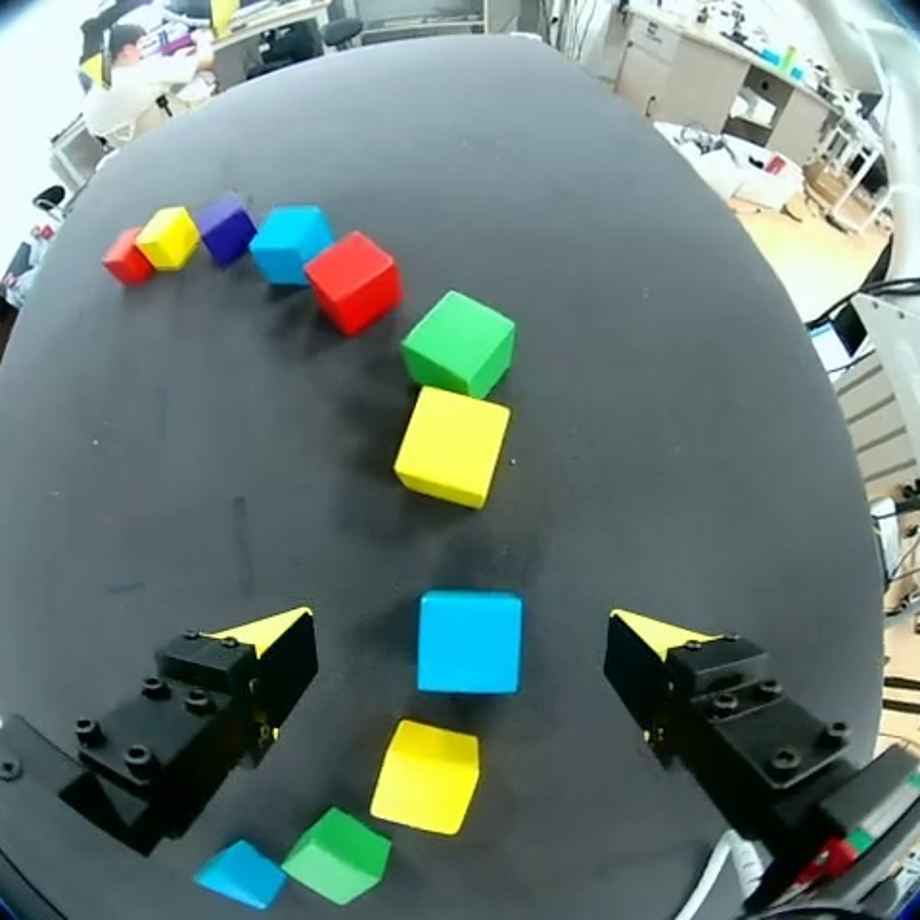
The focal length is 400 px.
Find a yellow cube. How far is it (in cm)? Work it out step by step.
Pixel: (455, 432)
Opposite edges: (407, 434), (497, 459)
Size in the image = √((497 - 407)² + (459 - 434)²) = 93 px
True size ≈ 3.0 cm
Distance from the camera = focal length × true size / size in the image = 400 × 3.0 / 93 = 12.9 cm
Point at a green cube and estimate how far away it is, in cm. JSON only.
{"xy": [460, 349], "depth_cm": 13.8}
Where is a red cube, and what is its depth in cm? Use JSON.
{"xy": [353, 276], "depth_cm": 14.9}
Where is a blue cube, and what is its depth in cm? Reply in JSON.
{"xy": [468, 627], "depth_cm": 11.5}
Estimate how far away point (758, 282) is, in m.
0.185
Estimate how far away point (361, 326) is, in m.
0.172
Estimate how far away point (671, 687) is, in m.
0.067
